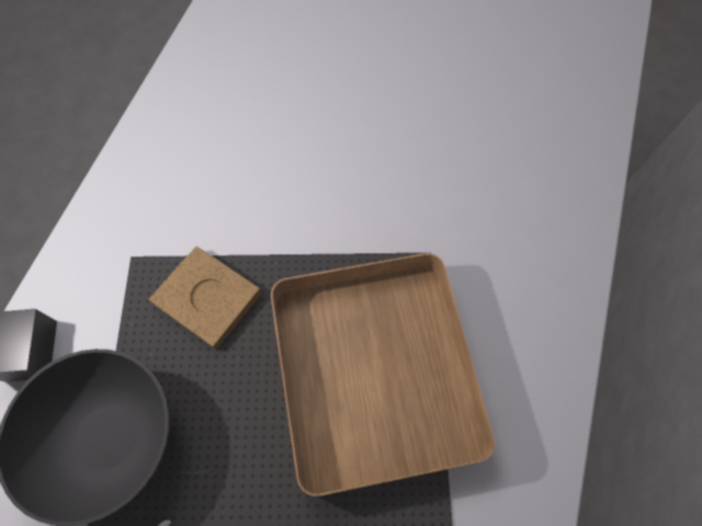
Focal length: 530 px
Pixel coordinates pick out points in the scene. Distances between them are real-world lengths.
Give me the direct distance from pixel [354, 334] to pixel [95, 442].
about 25 cm
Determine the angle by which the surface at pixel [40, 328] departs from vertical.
about 0 degrees
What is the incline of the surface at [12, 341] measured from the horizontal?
about 0 degrees
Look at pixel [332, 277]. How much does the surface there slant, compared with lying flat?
about 89 degrees
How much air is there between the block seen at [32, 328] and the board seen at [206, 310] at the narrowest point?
about 9 cm
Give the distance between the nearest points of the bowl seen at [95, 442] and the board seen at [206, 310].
about 6 cm
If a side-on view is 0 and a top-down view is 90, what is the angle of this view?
about 67 degrees
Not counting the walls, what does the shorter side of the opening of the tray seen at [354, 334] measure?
about 17 cm
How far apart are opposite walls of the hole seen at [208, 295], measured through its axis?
about 4 cm
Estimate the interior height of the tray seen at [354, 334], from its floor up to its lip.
about 3 cm
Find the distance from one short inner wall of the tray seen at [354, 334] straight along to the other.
about 19 cm
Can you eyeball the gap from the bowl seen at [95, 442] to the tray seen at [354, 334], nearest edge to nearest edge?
about 10 cm
